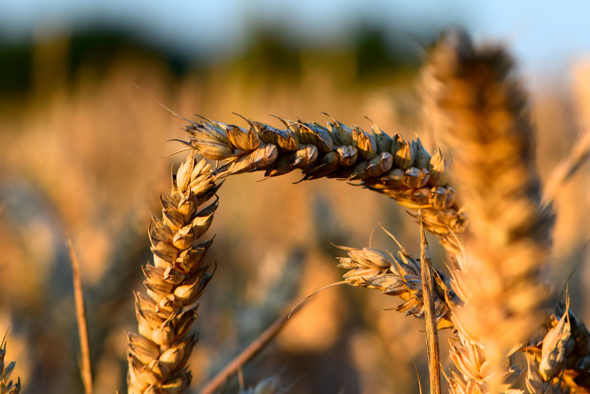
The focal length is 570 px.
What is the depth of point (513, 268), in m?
0.100
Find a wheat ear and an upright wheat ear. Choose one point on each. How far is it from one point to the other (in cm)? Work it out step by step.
Wheat ear: pixel (338, 162), depth ≈ 13.4 cm
Upright wheat ear: pixel (493, 189), depth ≈ 9.5 cm
Difference across the image ≈ 2.4 cm
Depth difference = 13.4 − 9.5 = 3.9 cm
Total distance = √(difference across the image² + depth difference²) = √(2.4² + 3.9²) = 4.6 cm
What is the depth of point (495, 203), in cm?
9.6
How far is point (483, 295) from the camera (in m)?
0.105
